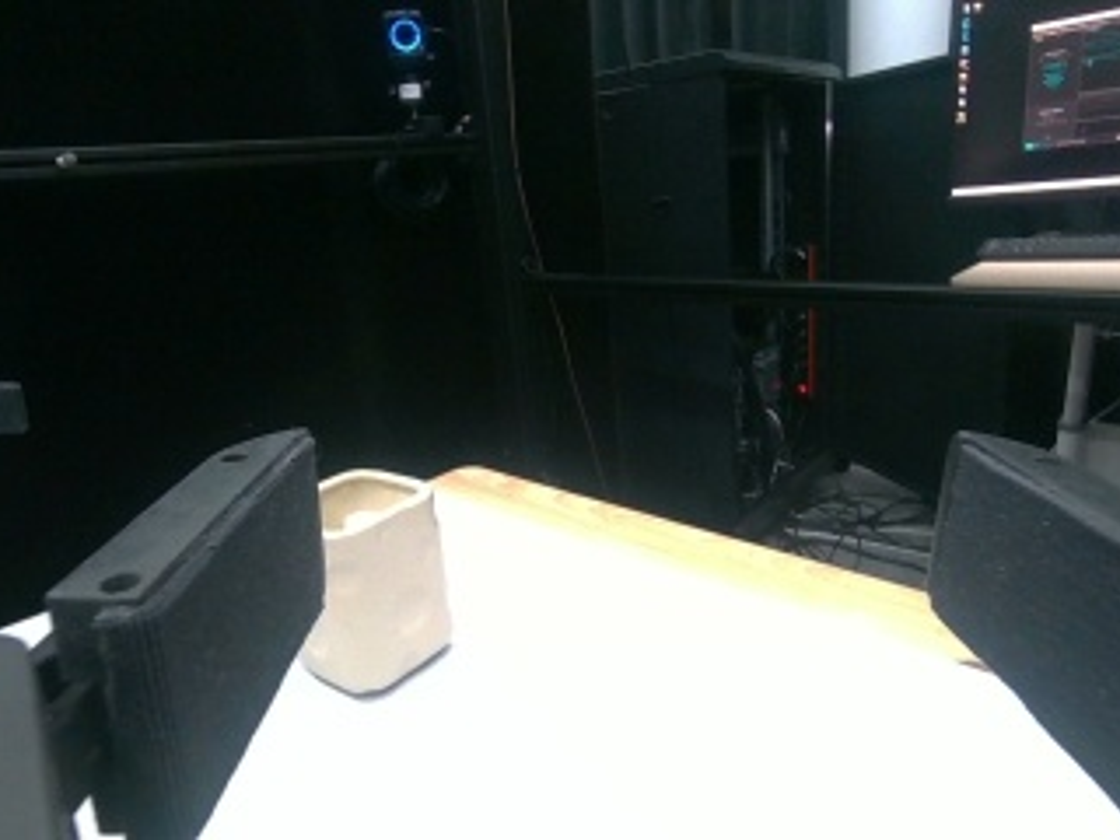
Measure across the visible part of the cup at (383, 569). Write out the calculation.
True size ≈ 13.1 cm
Opposite edges: (371, 693), (394, 474)
Apparent size = √((394 − 371)² + (693 − 474)²) = 220 px
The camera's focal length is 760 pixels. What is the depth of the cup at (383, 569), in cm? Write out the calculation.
Distance = focal length × true size / apparent size = 760 × 13.1 / 220 = 45.3 cm
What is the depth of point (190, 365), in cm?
127.5
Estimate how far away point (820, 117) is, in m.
2.045
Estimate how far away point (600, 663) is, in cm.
45.7
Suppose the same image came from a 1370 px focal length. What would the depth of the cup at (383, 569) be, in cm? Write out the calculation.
Distance = focal length × true size / apparent size = 1370 × 13.1 / 220 = 81.6 cm
